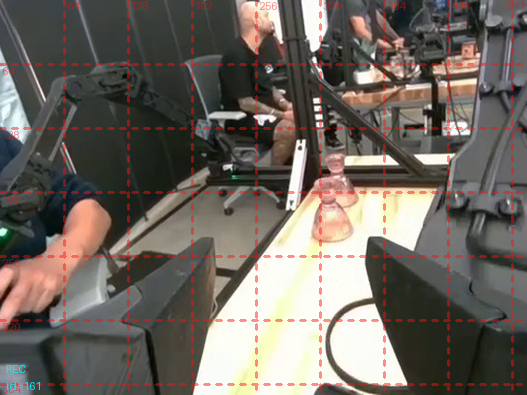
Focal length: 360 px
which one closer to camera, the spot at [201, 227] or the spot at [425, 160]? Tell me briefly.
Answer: That would be the spot at [425, 160].
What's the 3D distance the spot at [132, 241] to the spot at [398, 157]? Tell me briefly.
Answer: About 90.2 in.
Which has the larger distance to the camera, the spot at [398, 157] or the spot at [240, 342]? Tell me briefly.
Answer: It's the spot at [398, 157].
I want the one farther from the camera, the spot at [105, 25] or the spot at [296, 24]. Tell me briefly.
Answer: The spot at [105, 25] is the more distant one.
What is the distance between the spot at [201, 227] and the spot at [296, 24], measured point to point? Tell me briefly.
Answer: About 82.7 in, straight-line.
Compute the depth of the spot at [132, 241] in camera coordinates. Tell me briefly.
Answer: The depth is 101.7 in.
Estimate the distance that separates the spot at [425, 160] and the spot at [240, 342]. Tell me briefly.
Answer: 22.7 in
